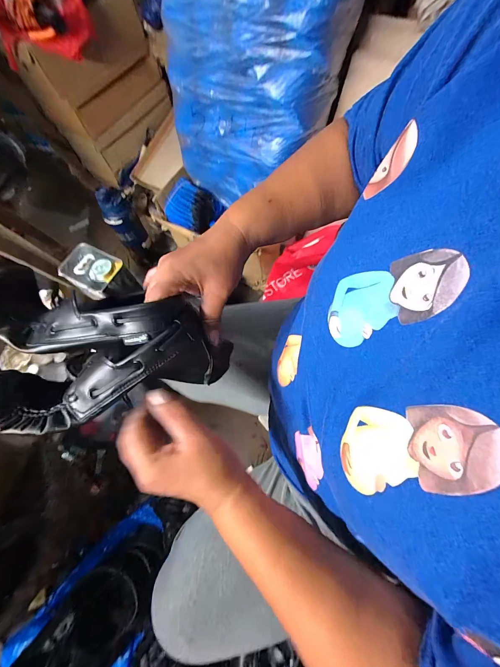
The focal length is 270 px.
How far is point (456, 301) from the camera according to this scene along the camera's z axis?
0.148 metres

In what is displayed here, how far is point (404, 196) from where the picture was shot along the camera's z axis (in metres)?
0.175

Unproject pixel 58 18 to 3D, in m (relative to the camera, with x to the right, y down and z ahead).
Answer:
(-0.401, -0.660, 0.570)

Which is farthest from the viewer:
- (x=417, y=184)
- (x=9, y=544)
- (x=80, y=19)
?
(x=80, y=19)

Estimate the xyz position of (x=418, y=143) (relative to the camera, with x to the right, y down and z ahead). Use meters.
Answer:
(0.101, -0.114, 0.162)

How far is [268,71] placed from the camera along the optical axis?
47.0cm

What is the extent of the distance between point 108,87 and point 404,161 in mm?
953

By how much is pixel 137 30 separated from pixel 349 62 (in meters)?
0.612

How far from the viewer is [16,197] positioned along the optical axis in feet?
3.634

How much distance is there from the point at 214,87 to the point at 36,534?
89.0cm

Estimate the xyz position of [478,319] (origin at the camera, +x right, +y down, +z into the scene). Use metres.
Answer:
(0.117, -0.007, 0.139)

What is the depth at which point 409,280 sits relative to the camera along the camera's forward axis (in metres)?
0.171

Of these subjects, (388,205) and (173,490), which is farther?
(173,490)

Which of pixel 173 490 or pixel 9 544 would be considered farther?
pixel 9 544

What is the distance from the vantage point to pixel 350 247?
20.6 centimetres

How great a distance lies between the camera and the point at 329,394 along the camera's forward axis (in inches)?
8.25

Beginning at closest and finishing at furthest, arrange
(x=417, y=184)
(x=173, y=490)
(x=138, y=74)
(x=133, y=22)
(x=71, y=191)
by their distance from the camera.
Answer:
(x=417, y=184)
(x=173, y=490)
(x=133, y=22)
(x=138, y=74)
(x=71, y=191)

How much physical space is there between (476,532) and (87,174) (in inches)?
53.37

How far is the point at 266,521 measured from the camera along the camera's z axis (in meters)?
0.222

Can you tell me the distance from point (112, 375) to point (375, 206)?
252mm

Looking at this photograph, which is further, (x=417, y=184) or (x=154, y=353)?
(x=154, y=353)

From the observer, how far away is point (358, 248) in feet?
0.657

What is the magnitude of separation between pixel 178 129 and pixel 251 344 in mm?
649
